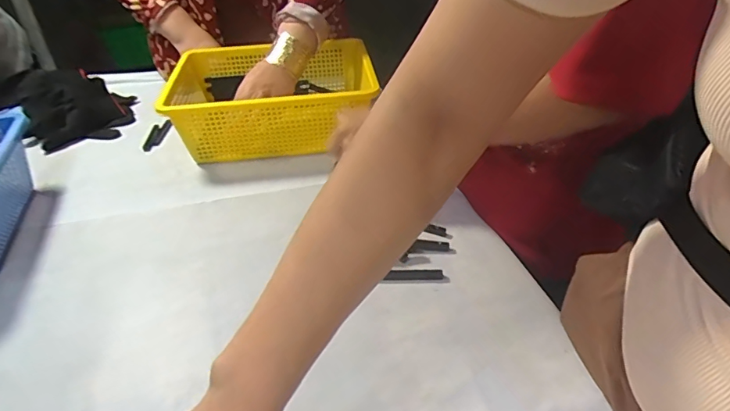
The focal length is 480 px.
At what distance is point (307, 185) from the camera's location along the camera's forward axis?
2.086 feet

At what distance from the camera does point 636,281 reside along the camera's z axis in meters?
0.324

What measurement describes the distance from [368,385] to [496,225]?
23.2 cm

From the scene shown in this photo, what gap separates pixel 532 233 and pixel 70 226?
0.554 m

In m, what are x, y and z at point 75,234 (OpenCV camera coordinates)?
(-0.352, 0.035, 0.581)

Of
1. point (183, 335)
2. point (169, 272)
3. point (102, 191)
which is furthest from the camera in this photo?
point (102, 191)

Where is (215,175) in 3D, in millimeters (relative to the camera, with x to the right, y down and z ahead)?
(-212, -43, 675)

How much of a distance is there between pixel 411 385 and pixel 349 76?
1.965 ft

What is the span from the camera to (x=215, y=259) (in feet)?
1.787

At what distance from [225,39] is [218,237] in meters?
0.446

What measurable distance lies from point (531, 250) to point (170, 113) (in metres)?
0.473

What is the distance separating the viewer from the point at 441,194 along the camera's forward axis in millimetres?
314

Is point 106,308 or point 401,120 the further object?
point 106,308

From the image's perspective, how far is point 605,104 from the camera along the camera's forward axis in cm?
35.4

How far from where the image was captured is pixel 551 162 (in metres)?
0.490

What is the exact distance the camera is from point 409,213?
0.308m

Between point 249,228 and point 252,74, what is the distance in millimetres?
251

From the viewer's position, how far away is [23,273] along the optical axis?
530 millimetres

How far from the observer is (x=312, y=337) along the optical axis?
0.293m

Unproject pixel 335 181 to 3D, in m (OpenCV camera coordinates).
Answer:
(-0.018, -0.015, 0.299)

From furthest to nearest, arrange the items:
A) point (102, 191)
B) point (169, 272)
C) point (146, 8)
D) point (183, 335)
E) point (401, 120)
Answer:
point (146, 8), point (102, 191), point (169, 272), point (183, 335), point (401, 120)

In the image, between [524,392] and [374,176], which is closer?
[374,176]

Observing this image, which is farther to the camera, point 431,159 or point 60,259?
point 60,259
